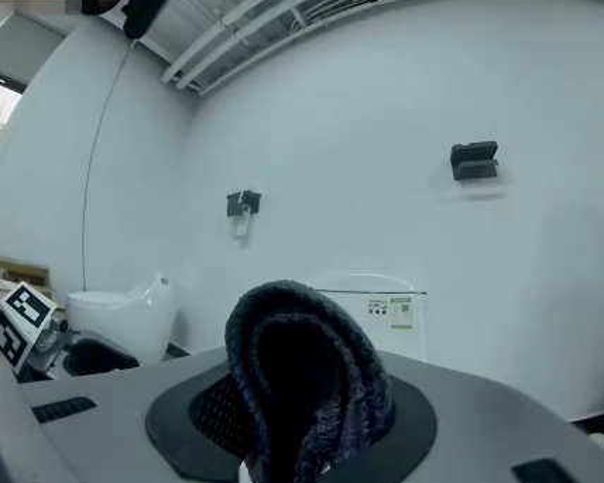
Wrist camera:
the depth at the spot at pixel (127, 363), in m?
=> 0.230 m
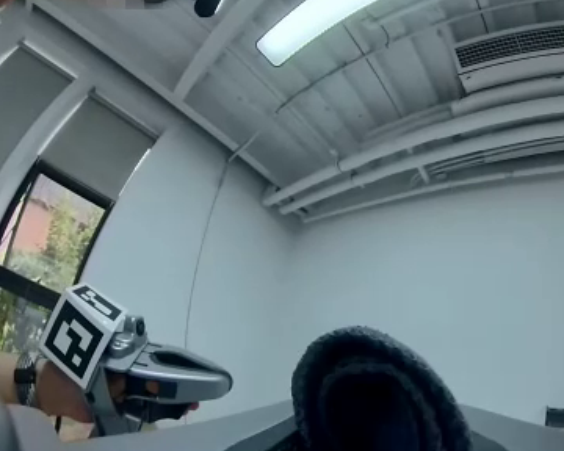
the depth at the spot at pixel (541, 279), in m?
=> 0.689 m
